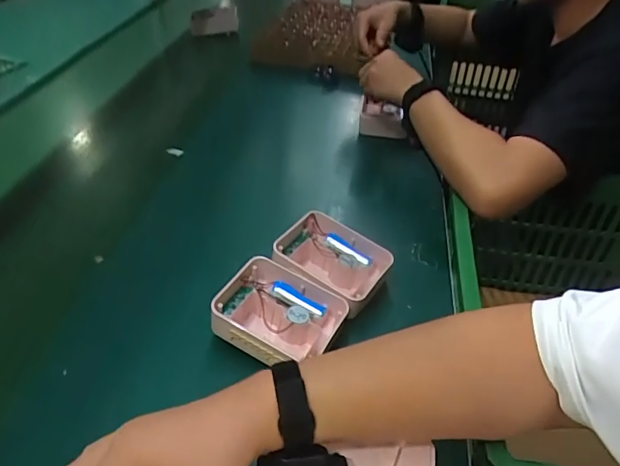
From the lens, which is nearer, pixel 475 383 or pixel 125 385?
pixel 475 383

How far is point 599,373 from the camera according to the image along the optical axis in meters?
0.333

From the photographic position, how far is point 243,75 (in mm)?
1206

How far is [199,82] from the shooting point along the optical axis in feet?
4.404

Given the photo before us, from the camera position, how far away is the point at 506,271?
817 mm

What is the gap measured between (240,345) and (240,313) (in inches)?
1.69

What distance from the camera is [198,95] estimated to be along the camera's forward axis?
4.562 feet

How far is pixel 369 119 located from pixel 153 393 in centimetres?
85.3

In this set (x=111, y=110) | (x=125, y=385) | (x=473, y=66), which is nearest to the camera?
(x=473, y=66)

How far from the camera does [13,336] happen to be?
3.466 feet

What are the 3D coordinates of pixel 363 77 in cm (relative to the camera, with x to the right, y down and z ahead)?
(8.6, -25.2, 79.2)

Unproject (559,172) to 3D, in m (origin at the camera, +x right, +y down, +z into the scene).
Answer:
(0.320, -0.078, 0.626)

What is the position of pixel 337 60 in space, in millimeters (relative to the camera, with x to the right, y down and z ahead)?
(63, -396, 1121)

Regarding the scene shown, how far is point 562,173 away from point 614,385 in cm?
37.2

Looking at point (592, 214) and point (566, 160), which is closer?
point (566, 160)

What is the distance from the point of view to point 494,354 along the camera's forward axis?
0.369m

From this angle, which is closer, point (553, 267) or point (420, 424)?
point (420, 424)

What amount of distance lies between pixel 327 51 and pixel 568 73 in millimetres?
614

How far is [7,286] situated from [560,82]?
3.514ft

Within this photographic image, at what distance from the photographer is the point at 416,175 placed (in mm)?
914

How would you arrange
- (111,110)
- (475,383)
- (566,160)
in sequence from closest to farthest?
(475,383) < (566,160) < (111,110)

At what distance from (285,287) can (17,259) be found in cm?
76.2

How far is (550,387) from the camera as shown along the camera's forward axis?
364 millimetres
